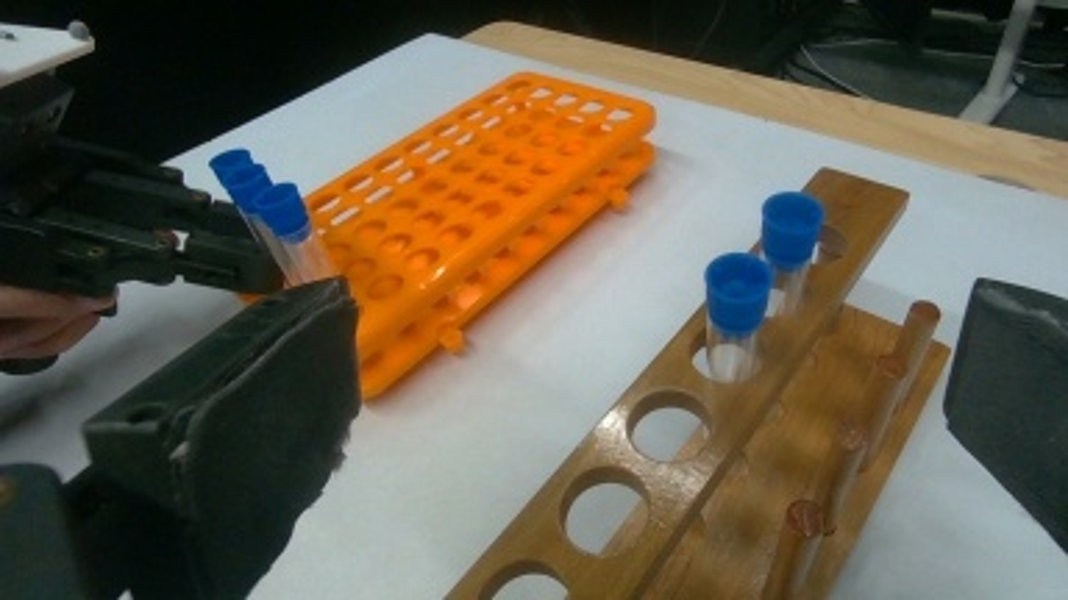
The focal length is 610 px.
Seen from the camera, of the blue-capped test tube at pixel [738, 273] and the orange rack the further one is the orange rack.
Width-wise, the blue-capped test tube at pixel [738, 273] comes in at 13 mm.
